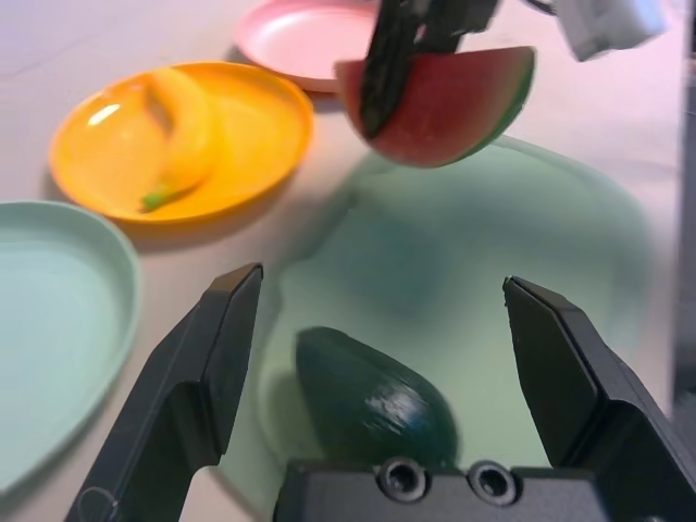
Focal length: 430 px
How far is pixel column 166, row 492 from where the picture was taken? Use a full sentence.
The depth of pixel column 166, row 492 is 0.076 meters.
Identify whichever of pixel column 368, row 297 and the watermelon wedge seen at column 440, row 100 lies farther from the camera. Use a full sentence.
Seen from the camera, of pixel column 368, row 297 and the watermelon wedge seen at column 440, row 100 the further one is pixel column 368, row 297.
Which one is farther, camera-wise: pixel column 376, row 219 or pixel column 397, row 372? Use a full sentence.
Of the pair pixel column 376, row 219 and pixel column 397, row 372, the one farther out is pixel column 376, row 219.
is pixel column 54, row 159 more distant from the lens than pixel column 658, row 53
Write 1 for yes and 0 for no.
0
